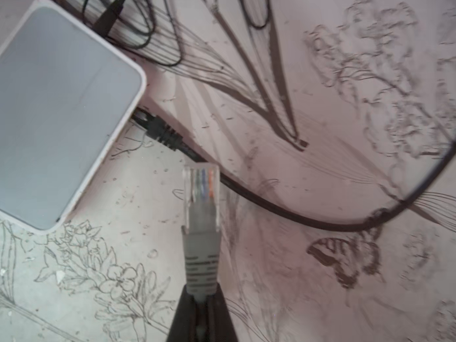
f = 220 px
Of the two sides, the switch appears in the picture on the left.
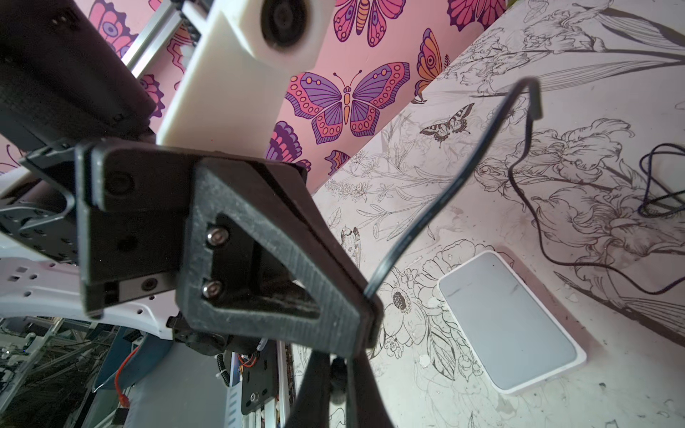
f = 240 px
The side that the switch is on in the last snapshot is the right.
